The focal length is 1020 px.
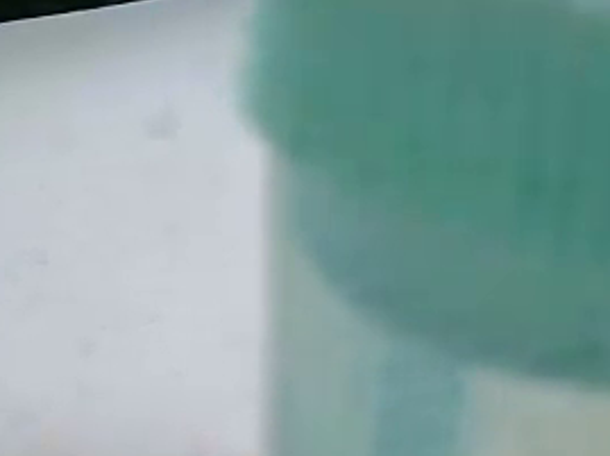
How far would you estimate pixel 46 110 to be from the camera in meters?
0.42

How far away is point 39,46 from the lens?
1.486 feet

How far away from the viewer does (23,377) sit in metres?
0.31

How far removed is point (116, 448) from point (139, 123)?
161 millimetres

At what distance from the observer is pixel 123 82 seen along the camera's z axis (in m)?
0.43

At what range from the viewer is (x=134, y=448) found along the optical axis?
0.935 ft

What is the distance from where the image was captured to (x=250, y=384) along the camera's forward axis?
0.994 ft

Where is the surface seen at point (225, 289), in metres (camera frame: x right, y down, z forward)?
(-0.026, 0.020, 0.336)

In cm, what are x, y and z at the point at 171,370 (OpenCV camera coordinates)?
(-4.0, 4.3, 30.7)

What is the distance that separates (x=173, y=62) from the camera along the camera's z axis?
0.44 metres

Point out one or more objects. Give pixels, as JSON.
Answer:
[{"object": "pouch", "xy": [513, 330]}]

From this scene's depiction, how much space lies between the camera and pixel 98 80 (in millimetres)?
432
